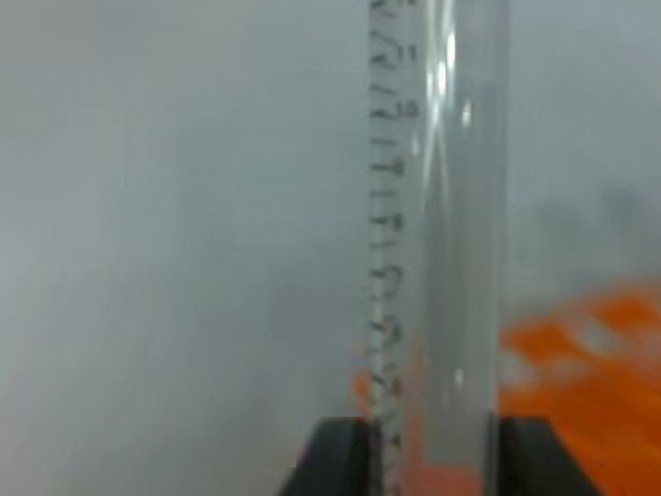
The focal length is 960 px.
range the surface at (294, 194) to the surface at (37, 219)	9.8 cm
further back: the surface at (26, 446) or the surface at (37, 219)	The surface at (37, 219)
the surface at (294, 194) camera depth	39.8 cm
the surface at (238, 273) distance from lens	36.5 cm
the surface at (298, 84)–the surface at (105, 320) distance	16.2 cm
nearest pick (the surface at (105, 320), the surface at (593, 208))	The surface at (105, 320)
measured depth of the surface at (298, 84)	44.9 cm
